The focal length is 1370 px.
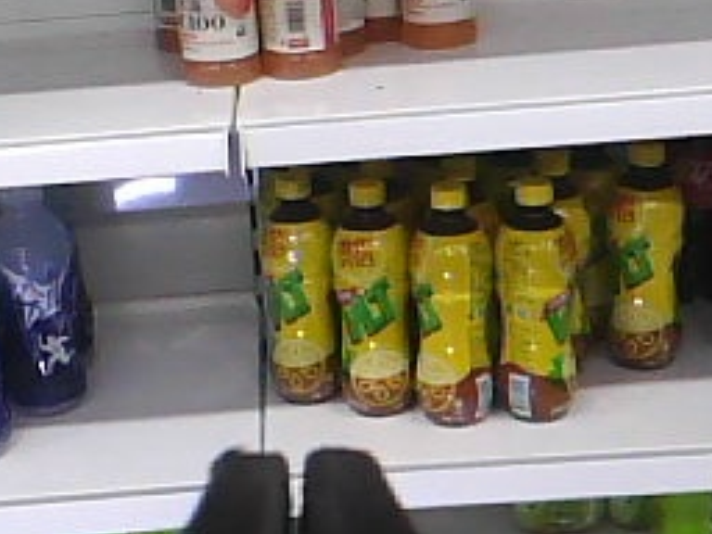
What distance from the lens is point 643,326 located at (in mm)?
1209

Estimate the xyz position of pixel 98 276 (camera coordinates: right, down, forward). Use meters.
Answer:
(-0.265, 0.010, 1.406)

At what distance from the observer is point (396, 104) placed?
3.316ft

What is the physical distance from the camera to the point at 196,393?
1.241 metres

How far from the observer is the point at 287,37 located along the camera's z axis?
3.548 feet

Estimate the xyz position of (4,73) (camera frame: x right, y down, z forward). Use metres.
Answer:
(-0.305, -0.168, 1.175)

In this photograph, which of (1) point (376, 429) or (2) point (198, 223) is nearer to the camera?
(1) point (376, 429)

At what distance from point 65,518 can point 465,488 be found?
1.043 feet

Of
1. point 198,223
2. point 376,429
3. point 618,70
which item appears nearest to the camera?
point 618,70

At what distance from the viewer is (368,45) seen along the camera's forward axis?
1.182 meters

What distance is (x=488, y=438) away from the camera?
1137mm

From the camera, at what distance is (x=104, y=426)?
119.8cm

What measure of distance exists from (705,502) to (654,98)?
1.635 ft

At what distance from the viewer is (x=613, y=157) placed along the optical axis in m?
1.193

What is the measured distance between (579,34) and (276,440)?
1.400 ft

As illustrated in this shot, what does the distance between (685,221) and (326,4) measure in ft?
1.286

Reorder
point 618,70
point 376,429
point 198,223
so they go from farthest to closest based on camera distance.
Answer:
point 198,223
point 376,429
point 618,70

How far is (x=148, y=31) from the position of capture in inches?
50.37

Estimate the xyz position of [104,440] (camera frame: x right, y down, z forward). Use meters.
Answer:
(-0.215, 0.148, 1.173)

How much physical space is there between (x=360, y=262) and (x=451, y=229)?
0.082 metres

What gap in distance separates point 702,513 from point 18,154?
74.4 centimetres
